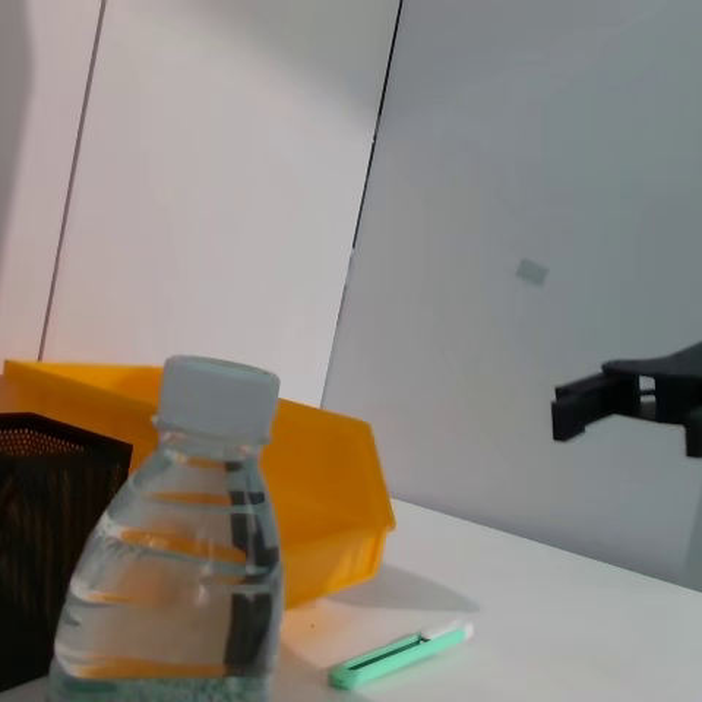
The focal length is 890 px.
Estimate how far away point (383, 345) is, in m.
0.93
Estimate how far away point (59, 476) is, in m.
0.40
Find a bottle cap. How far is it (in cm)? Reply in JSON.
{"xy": [214, 398], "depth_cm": 23.3}
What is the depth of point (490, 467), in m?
0.90
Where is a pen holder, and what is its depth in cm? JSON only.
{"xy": [44, 476], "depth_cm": 38.7}
